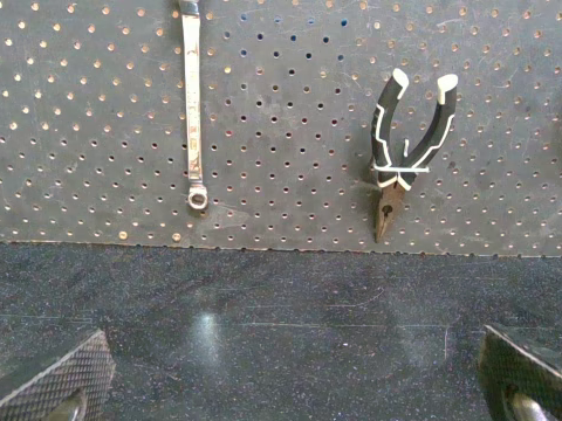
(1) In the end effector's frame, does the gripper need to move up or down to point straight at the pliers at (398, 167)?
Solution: down
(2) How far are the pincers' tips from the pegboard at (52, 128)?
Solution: around 32.5 centimeters
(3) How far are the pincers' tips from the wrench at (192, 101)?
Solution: around 26.5 centimeters
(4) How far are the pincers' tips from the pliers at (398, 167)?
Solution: around 24.8 centimeters
